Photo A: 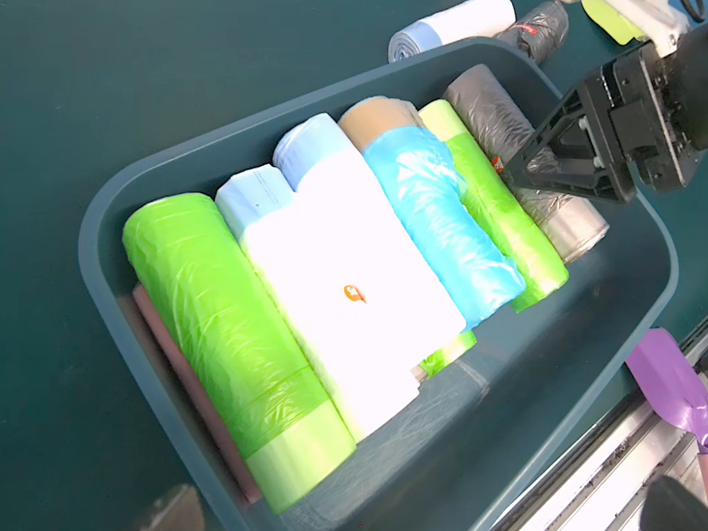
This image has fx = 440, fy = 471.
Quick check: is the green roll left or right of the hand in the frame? left
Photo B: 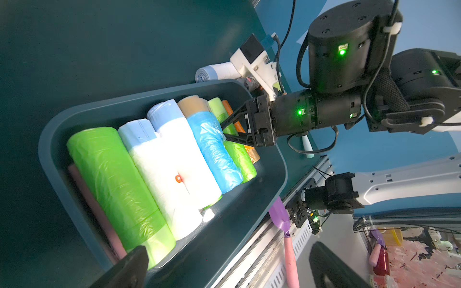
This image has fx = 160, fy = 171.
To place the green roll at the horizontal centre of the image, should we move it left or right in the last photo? right
